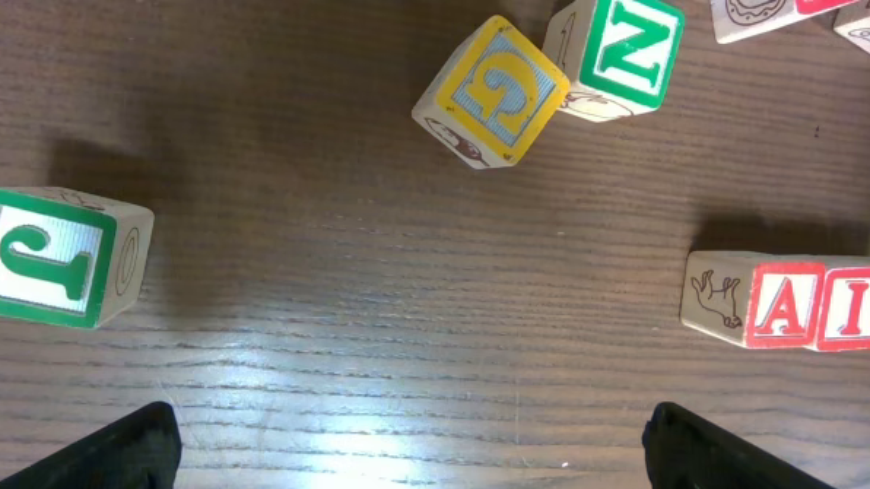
**Question:** What movement along the gripper's own three axes takes its tips to the green-faced wooden cube near (613,37) (inches)? Tell me briefly.
**Answer:** The move is 2.3 inches right, 2.8 inches up and 3.1 inches forward.

